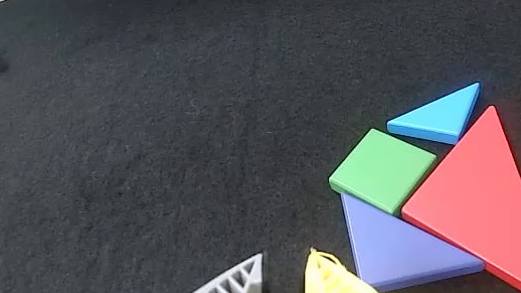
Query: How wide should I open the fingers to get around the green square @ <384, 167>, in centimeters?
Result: Probably around 3.4 centimeters.
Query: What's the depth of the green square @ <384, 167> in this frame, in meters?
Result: The green square @ <384, 167> sits about 0.204 meters away.
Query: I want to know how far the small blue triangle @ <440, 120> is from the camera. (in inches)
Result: Looks like 8.4 inches.
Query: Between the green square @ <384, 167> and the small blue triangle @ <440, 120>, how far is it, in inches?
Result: 1.5 inches
